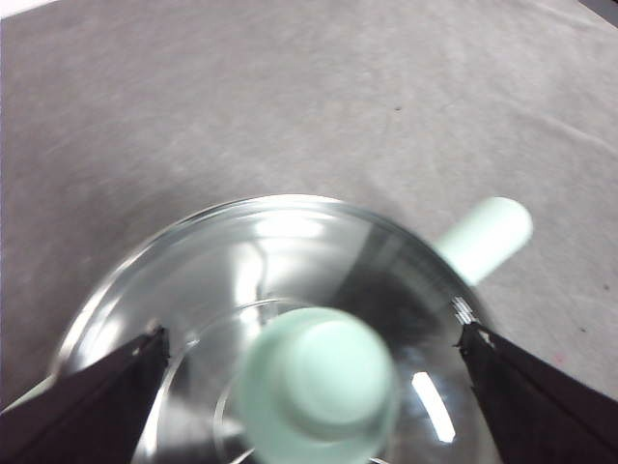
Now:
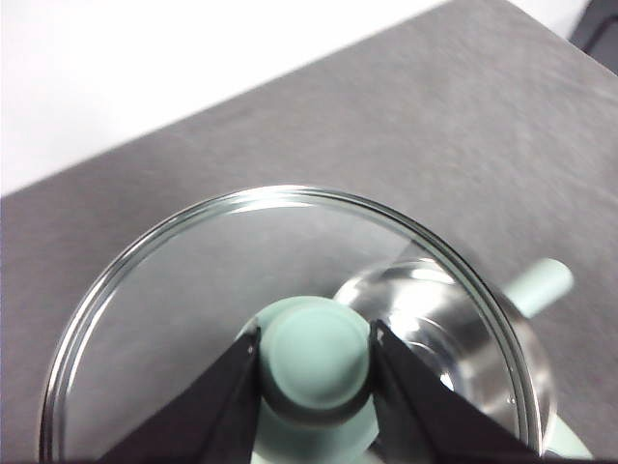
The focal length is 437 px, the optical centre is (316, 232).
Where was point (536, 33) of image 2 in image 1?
out of view
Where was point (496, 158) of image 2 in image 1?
[422, 81]
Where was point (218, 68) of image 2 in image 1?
out of view
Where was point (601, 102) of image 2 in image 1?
[543, 17]
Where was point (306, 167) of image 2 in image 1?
[160, 96]
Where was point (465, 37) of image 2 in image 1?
out of view
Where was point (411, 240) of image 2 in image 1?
moved
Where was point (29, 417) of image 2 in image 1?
out of view
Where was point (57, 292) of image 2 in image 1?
out of view
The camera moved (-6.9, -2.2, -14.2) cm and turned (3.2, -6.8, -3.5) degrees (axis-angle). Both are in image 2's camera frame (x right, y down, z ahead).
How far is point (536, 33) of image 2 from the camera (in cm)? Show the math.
Match in image 1: out of view, so can't triangulate
Depth ≈ 74.3 cm
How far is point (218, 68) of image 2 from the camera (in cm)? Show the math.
Match in image 1: out of view, so can't triangulate
Depth ≈ 54.2 cm
